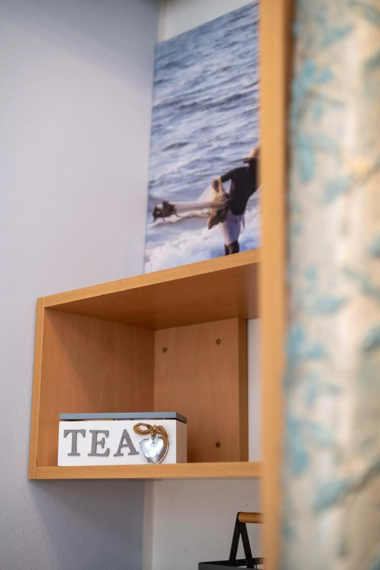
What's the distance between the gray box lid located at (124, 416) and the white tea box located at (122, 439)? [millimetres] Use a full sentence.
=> The distance from the gray box lid located at (124, 416) to the white tea box located at (122, 439) is 41 mm.
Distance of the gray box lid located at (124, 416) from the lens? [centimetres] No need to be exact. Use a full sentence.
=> Along the camera's viewing axis, the gray box lid located at (124, 416) is 164 cm out.
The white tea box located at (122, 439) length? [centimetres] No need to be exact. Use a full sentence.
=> Physically, the white tea box located at (122, 439) is about 22 cm in length.
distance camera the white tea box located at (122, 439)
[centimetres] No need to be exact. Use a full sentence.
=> Looking through the camera, the white tea box located at (122, 439) is about 162 cm away.
